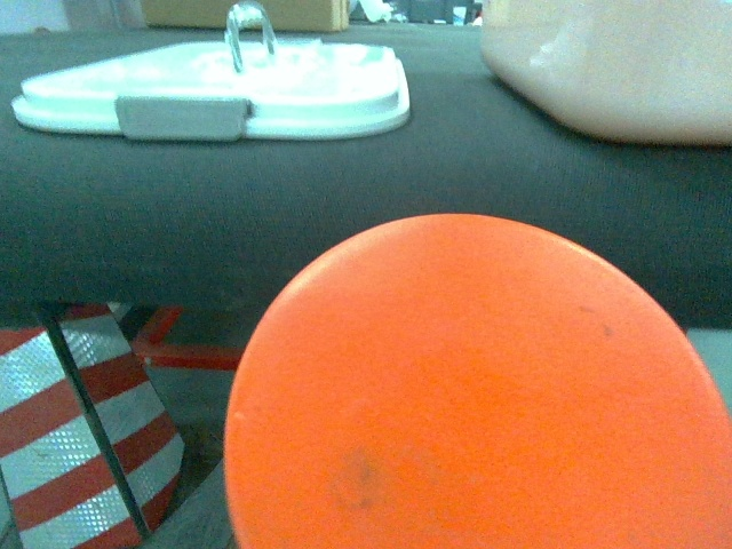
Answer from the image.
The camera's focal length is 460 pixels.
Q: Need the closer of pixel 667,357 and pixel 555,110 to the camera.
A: pixel 667,357
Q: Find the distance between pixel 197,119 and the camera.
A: 0.236 m
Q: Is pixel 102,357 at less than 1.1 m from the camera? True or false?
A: true
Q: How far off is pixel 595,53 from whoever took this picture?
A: 0.215 m
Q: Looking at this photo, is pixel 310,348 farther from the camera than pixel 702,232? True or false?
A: false
